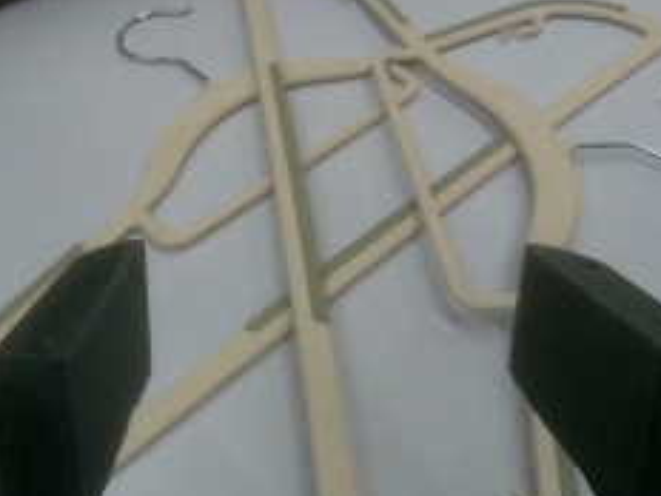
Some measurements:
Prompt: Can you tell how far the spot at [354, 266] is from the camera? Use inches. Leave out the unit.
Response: 9.4

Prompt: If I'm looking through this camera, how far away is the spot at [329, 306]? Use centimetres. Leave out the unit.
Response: 23.2

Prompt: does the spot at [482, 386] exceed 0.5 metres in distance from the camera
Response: No.

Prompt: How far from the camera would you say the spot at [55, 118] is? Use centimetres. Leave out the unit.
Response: 28.9

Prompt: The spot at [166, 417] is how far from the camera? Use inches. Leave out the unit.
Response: 7.9

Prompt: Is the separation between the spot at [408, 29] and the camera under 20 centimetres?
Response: No.

